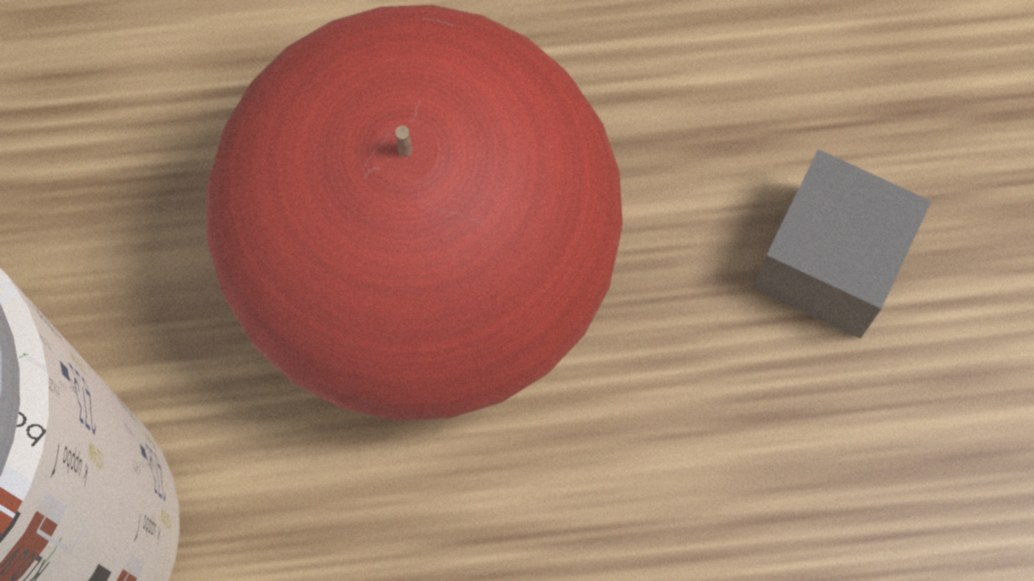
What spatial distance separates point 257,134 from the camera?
0.38 meters

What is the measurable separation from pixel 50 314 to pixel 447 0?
0.376ft

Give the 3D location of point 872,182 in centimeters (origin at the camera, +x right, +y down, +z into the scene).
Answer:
(7.5, -2.3, 42.3)

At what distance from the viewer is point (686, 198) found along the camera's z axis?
44.9cm

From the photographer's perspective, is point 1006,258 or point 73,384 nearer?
point 73,384

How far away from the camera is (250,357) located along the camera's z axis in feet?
1.44

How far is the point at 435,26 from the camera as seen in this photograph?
1.270 ft

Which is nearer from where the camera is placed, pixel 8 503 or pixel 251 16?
pixel 8 503

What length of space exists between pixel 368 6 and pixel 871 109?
0.384 ft

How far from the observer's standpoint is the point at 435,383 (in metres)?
0.38

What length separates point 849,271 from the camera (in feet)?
1.37

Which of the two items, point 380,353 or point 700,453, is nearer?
point 380,353

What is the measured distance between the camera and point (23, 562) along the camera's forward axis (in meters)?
0.32

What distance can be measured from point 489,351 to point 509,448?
5.9 centimetres

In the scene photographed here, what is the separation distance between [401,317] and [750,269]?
10.4 cm

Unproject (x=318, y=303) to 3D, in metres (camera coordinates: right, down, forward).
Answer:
(-0.037, 0.002, 0.374)

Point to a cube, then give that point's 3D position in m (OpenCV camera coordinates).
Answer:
(841, 244), at (0.068, -0.010, 0.419)

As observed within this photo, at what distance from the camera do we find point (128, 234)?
1.466 ft
